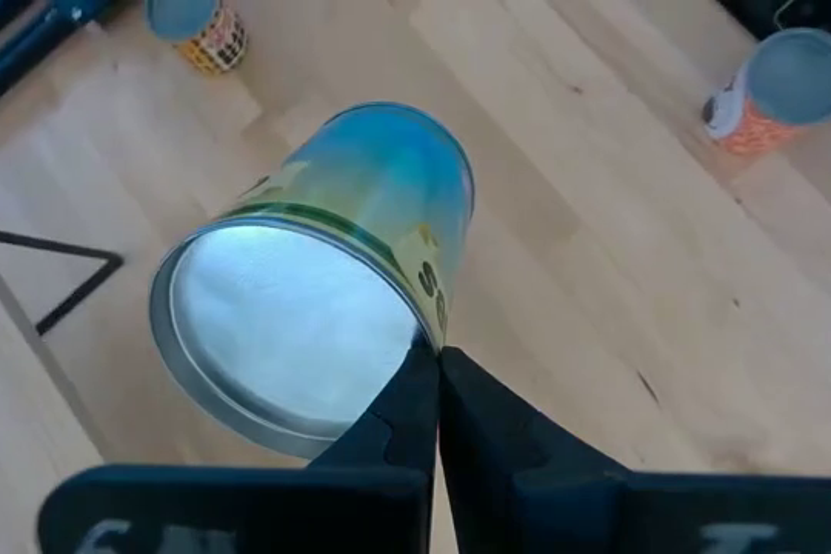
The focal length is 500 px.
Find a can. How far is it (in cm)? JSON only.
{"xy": [790, 90], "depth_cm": 31.7}
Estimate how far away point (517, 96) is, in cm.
39.9
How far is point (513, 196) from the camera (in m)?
0.393
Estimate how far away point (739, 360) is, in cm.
35.7
